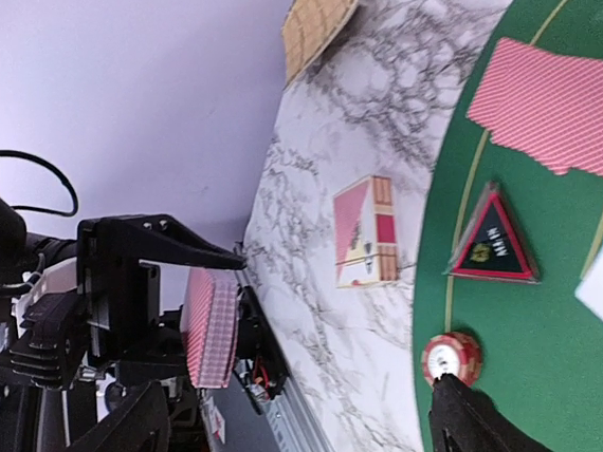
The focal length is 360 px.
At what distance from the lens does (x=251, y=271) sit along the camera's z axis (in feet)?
2.00

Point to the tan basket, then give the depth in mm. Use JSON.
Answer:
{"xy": [323, 8], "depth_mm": 428}

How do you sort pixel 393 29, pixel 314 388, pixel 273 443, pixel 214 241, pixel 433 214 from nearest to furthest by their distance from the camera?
pixel 433 214, pixel 393 29, pixel 314 388, pixel 273 443, pixel 214 241

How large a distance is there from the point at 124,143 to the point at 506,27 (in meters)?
0.55

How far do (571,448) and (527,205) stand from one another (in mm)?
144

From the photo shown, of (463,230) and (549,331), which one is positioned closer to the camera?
(549,331)

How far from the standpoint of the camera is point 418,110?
281 mm

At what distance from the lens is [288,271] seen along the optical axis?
479mm

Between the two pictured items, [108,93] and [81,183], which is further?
[81,183]

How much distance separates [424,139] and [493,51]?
90mm

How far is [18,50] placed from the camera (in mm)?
393

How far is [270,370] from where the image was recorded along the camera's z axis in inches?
18.89

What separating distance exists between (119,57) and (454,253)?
0.53 m

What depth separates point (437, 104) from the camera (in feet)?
0.86

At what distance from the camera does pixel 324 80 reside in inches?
17.01

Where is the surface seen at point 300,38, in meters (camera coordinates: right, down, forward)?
(0.000, -0.260, 0.460)

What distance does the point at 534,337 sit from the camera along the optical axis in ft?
0.57

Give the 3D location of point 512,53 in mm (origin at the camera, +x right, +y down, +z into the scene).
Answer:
(139, -112, 193)
